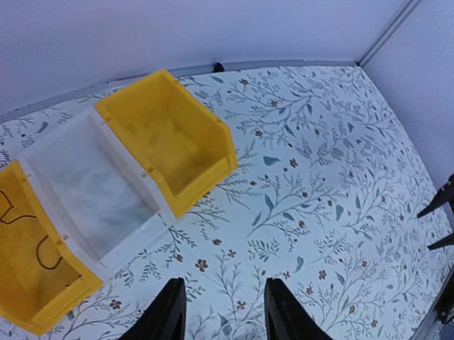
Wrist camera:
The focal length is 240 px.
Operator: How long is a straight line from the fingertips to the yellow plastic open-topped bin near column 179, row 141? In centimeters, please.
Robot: 31.1 centimeters
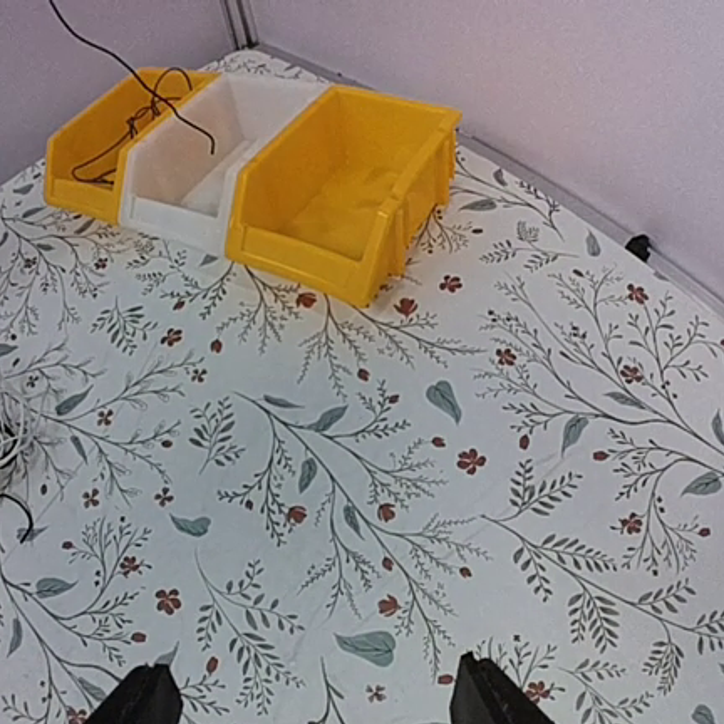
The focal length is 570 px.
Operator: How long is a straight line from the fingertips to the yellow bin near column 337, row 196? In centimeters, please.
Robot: 44.1 centimeters
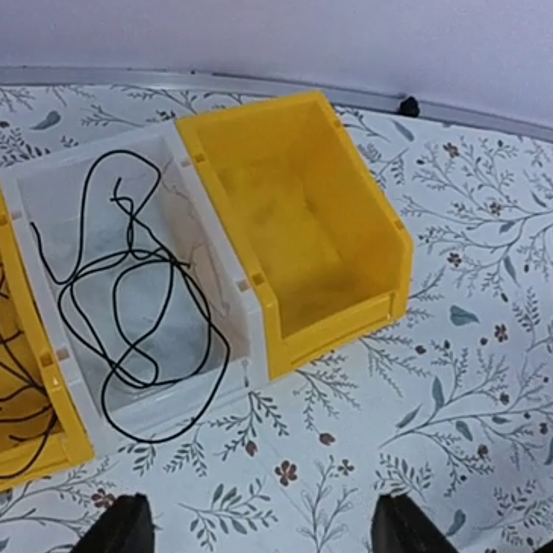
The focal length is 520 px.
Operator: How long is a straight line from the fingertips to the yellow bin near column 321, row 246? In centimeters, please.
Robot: 33.1 centimeters
